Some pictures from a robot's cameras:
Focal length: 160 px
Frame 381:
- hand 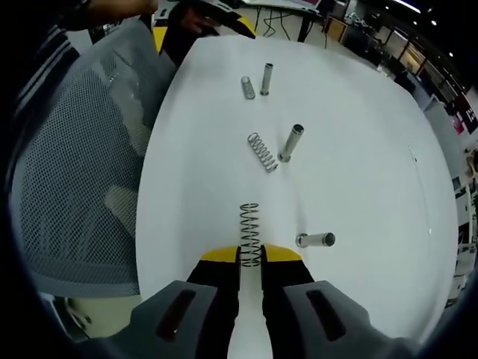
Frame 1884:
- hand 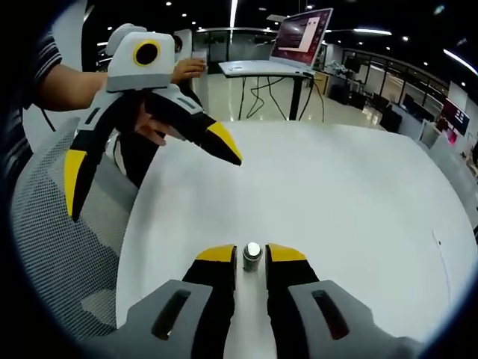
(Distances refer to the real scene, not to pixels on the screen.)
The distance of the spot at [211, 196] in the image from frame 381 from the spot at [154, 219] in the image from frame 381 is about 7.4 centimetres.
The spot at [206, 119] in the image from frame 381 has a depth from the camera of 21.5 centimetres.
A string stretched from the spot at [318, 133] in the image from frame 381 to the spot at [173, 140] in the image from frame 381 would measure 21.2 centimetres.
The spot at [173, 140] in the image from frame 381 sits 19.8 centimetres from the camera.
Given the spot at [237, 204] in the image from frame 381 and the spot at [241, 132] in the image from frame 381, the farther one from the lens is the spot at [241, 132] in the image from frame 381.
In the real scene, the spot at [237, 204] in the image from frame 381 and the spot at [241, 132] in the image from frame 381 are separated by 9.9 centimetres, point to point.
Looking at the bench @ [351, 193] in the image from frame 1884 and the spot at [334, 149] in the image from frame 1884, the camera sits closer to the bench @ [351, 193] in the image from frame 1884.
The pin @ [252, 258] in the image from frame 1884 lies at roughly 11.6 centimetres from the camera.
